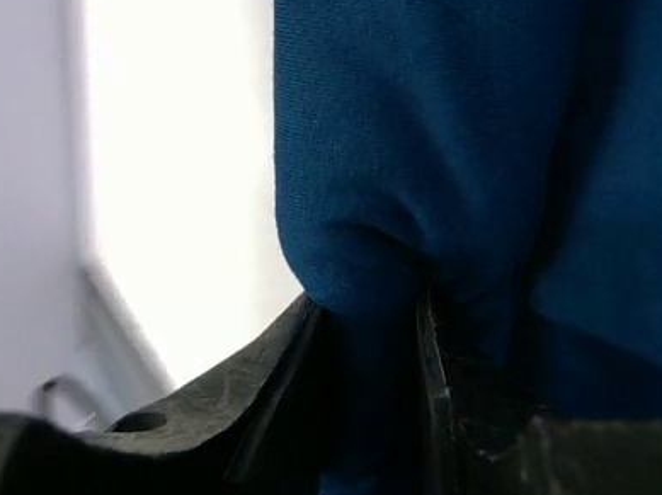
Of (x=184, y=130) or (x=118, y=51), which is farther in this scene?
(x=118, y=51)

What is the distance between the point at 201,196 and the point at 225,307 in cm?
5.3

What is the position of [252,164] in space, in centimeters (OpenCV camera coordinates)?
(-3.0, -3.2, 26.3)

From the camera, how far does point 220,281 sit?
0.308 m

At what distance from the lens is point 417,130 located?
0.114m

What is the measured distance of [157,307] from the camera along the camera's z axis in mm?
400

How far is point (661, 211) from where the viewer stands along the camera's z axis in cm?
10.4

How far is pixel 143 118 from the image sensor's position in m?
0.380

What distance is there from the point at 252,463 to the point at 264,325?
0.658 ft

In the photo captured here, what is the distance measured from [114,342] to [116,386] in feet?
0.110

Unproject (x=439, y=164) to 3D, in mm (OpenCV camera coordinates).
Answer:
(19, -14, 115)

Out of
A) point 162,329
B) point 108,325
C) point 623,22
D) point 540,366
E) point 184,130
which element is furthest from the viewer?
point 108,325

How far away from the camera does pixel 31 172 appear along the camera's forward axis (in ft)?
1.770

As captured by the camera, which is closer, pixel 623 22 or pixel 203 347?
pixel 623 22

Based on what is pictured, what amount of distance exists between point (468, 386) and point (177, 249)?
0.284 metres

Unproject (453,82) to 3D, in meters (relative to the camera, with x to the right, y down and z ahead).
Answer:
(0.020, -0.027, 0.109)

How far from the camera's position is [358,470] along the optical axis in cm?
13.1

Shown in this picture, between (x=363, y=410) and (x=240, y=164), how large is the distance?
16.4 cm

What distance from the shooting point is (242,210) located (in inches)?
10.89

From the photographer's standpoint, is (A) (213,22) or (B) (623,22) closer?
(B) (623,22)

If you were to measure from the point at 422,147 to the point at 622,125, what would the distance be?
0.034 m

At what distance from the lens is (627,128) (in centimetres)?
10.7

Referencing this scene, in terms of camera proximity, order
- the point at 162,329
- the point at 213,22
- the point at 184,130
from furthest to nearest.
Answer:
the point at 162,329 → the point at 184,130 → the point at 213,22
